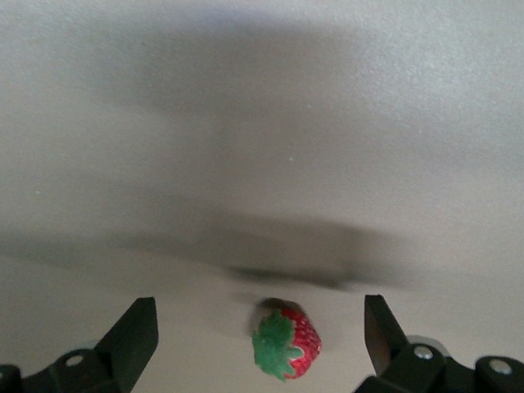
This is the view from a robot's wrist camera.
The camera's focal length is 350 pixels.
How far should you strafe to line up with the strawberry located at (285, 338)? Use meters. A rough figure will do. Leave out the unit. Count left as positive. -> -0.01
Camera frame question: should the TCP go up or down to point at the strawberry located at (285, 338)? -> down
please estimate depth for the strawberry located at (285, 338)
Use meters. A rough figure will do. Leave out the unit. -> 0.17
